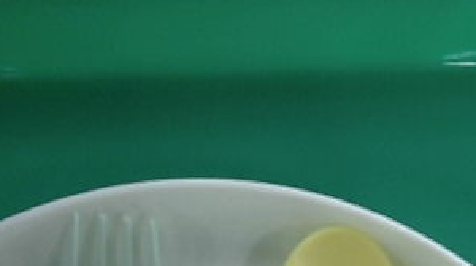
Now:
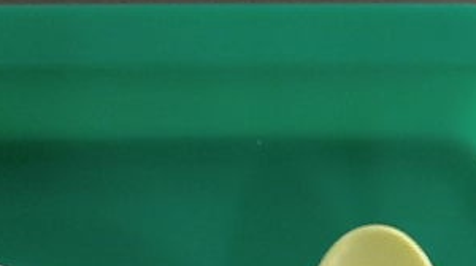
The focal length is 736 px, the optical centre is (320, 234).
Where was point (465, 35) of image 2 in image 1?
out of view
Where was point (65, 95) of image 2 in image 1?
[393, 12]
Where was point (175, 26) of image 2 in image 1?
out of view
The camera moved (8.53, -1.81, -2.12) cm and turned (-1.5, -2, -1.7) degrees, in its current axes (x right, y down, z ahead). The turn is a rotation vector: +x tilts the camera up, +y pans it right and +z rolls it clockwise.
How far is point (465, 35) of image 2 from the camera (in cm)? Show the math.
In image 1: out of view, so can't triangulate
Estimated depth ≈ 16.8 cm
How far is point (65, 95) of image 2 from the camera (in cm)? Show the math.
In image 1: (393, 12)
Lens distortion: small
With the camera's turn undone = (393, 12) rotated by (1.5, 2, 1.7) degrees = (427, -8)
Shift in x = 427 - 65 = 362 px
Pixels from centre = 427 - 320 = 107 px
Depth = (focal length × move right - pixels from centre × move ahead) / shift = (736 × 8.53 - 107 × (-2.12)) / 362 = (6278.08 - (-226.84)) / 362 = 6504.92 / 362 = 18.0 cm
